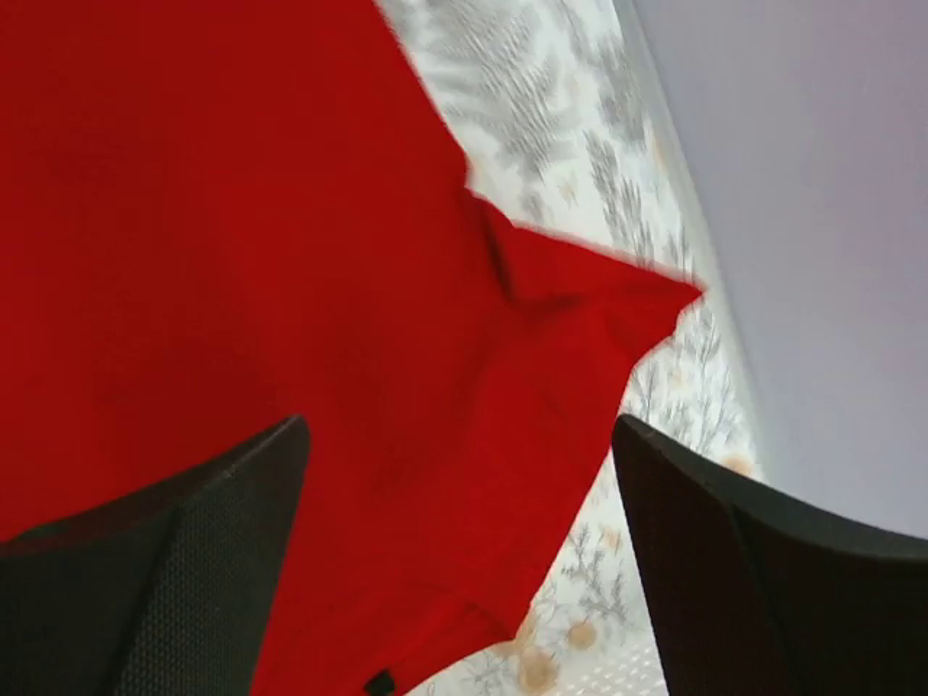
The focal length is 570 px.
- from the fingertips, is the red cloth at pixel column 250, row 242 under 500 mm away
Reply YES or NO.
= YES
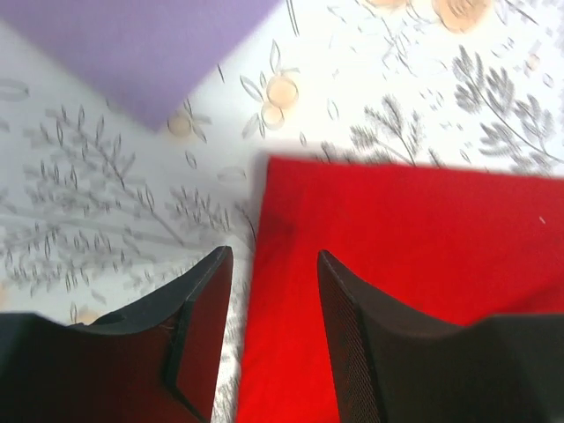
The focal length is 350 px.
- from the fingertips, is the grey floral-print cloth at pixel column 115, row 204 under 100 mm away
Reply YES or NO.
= YES
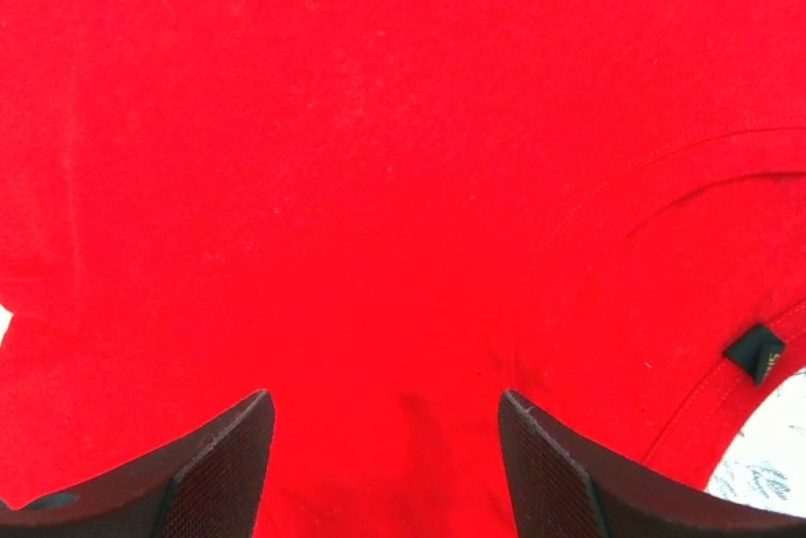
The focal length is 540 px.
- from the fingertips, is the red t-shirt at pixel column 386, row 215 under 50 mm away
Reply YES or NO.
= NO
